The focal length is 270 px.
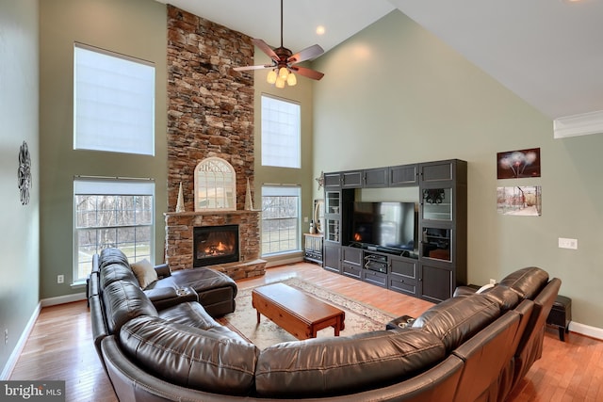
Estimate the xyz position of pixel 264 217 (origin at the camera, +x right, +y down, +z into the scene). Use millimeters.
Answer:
(-934, 426, 6855)

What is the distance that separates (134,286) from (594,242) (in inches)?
200

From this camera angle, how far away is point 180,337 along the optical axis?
1.34 m

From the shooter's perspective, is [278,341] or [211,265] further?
[211,265]

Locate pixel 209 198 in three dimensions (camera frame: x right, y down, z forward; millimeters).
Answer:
(-1955, -60, 5812)

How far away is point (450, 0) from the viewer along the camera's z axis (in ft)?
4.72

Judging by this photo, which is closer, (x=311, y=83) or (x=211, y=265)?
(x=211, y=265)

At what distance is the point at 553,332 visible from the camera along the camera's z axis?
347cm

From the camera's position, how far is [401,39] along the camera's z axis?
5438 mm

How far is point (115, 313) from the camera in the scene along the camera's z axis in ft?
5.47

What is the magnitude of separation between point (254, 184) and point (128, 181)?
2597mm

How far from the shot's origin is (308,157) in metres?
7.55

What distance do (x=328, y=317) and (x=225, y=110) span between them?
5.04m

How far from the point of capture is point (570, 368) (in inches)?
107

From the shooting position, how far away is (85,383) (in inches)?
99.7

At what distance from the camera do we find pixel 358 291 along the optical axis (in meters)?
5.10

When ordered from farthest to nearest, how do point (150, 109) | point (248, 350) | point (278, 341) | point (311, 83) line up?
point (311, 83) > point (150, 109) > point (278, 341) > point (248, 350)

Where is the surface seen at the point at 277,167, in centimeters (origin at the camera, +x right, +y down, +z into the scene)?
(-62, -87, 700)

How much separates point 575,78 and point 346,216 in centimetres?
435

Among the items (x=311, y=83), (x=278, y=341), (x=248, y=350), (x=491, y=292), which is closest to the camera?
(x=248, y=350)

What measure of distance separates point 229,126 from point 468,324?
19.1 feet

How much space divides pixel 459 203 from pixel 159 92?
580cm

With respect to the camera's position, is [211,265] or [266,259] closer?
[211,265]
